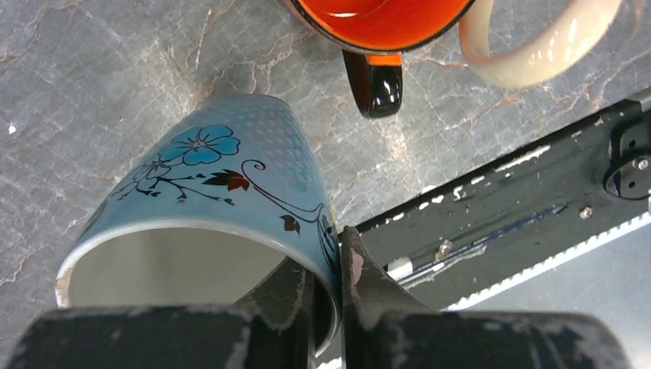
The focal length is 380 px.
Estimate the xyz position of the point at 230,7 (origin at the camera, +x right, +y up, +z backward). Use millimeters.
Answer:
(-52, 97, -208)

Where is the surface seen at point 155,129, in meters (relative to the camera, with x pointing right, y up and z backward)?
(-0.102, 0.033, -0.230)

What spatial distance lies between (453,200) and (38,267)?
29.8 centimetres

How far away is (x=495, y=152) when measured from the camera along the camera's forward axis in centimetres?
28.0

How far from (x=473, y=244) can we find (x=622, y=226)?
0.491ft

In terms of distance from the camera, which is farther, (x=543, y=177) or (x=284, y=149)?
(x=543, y=177)

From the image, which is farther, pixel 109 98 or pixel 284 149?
pixel 109 98

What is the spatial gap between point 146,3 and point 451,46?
0.179m

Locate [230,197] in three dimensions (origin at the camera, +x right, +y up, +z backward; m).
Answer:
(-0.025, -0.003, -0.101)

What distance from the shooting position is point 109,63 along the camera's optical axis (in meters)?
0.210

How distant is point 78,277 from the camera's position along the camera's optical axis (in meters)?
0.110

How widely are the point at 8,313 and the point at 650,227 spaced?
53.6 centimetres

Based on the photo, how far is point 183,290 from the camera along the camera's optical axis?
0.150m

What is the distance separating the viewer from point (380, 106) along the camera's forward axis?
17.3cm

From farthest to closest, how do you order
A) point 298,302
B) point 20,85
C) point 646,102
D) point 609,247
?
point 609,247
point 646,102
point 20,85
point 298,302

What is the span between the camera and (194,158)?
0.113 metres

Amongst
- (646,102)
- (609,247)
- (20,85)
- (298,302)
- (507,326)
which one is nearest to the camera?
(507,326)

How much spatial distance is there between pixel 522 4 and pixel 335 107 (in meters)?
0.135

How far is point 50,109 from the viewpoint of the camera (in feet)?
0.705

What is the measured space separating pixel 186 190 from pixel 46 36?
0.547 ft

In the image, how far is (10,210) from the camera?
23.5cm

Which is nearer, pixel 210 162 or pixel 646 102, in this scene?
pixel 210 162

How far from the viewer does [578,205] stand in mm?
314
